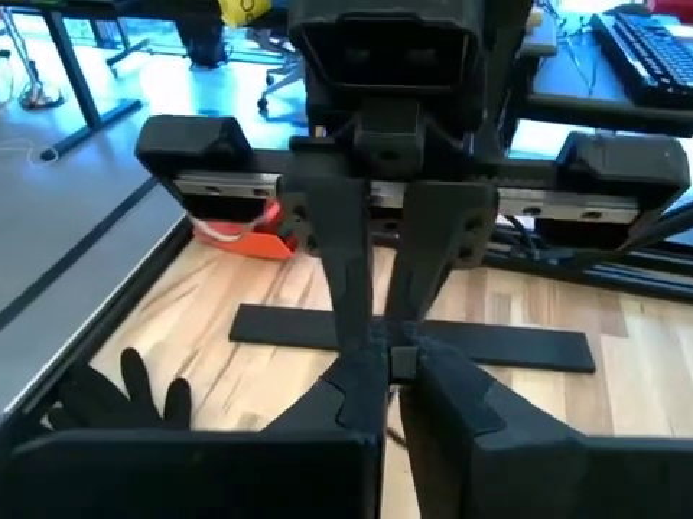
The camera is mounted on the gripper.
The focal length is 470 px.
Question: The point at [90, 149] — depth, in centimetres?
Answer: Approximately 277.5 cm.

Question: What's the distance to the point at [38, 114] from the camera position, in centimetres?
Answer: Approximately 309.2 cm.

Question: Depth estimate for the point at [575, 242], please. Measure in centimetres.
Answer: Approximately 18.3 cm.

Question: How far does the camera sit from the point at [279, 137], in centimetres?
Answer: Approximately 285.5 cm.

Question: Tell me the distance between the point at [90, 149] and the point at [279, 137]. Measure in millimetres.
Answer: Approximately 1121 mm.

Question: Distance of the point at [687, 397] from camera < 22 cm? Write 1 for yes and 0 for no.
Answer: 0

